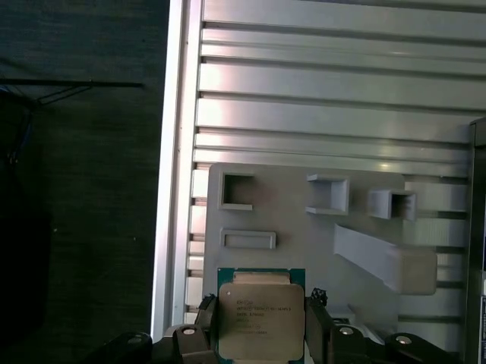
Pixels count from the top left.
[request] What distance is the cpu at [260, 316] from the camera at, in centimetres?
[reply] Roughly 15.0 cm.
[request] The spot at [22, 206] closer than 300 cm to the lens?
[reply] Yes.
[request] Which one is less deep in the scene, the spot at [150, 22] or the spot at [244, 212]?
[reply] The spot at [244, 212] is nearer.
